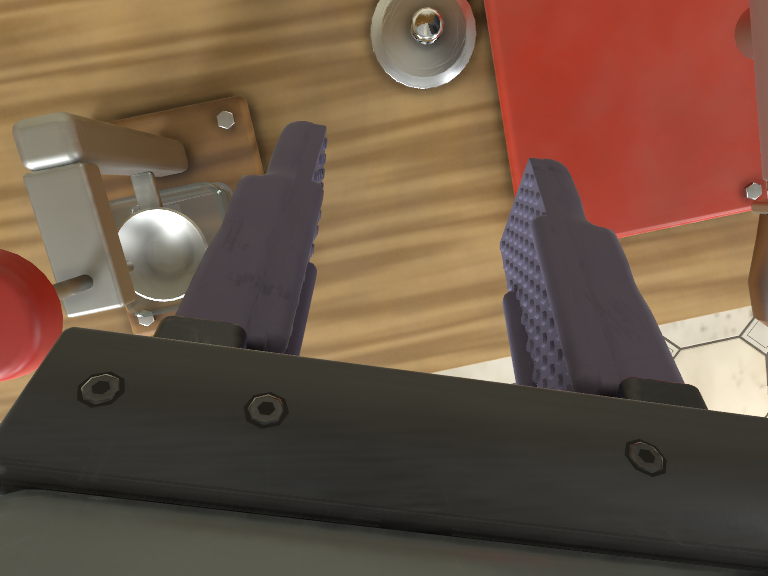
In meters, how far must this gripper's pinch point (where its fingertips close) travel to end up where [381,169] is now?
0.233

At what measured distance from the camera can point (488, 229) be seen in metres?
0.389

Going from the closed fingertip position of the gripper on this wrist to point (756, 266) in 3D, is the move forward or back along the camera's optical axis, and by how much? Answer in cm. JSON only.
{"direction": "forward", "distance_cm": 11.6}

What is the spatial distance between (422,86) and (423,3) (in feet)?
0.161

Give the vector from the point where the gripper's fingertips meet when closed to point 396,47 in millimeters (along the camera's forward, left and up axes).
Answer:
(207, 1, 125)

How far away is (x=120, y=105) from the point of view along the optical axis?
0.363m

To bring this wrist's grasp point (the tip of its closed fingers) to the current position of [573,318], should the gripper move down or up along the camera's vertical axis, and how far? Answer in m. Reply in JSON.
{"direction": "down", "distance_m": 0.032}

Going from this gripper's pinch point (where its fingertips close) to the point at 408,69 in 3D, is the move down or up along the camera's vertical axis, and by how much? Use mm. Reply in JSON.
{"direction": "up", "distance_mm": 113}

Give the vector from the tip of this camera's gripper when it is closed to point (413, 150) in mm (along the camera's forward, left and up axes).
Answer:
(226, -10, 65)

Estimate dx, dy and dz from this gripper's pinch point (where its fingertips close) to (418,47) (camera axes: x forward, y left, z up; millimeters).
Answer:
(207, -12, 125)

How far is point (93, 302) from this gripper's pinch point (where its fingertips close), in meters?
0.149

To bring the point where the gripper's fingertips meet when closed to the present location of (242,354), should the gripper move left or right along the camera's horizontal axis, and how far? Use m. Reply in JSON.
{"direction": "left", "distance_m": 0.026}

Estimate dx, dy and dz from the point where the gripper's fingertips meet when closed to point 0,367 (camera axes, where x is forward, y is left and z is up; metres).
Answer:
(0.008, 0.117, -0.049)

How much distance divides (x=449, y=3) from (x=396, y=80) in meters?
0.056

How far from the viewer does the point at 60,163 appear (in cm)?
21.7

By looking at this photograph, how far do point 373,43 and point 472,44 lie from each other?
0.063m

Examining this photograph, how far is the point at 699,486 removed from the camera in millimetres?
63

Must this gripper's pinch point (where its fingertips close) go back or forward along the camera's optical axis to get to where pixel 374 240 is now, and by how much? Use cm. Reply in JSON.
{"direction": "forward", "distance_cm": 23.5}

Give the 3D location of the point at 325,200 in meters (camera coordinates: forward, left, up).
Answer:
(0.380, 0.039, 0.059)

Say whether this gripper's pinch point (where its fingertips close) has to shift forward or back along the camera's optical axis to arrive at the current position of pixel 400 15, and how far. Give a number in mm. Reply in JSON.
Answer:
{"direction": "forward", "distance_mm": 203}
